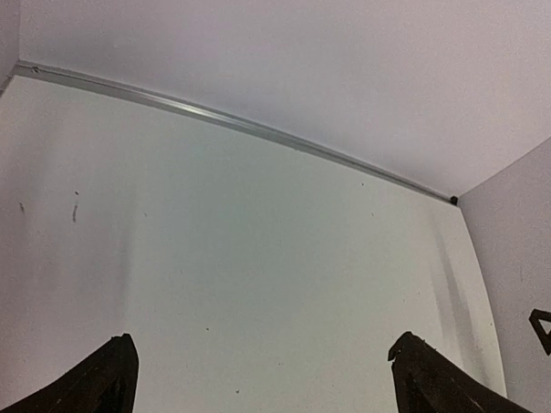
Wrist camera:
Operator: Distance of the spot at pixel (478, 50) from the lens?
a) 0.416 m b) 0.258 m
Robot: a) 0.416 m
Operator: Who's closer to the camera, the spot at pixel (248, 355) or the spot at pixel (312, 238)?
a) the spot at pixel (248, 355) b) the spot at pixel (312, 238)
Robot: a) the spot at pixel (248, 355)
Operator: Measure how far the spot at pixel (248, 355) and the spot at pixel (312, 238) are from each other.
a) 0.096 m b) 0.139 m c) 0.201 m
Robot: c) 0.201 m
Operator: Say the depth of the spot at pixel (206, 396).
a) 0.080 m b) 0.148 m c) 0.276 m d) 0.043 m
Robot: c) 0.276 m
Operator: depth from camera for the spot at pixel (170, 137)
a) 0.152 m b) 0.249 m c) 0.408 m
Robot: c) 0.408 m
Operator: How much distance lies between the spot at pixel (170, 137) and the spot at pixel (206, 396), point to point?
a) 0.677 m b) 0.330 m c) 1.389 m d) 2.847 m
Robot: b) 0.330 m
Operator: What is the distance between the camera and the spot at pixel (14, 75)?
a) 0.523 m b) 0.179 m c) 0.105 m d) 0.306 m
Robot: d) 0.306 m
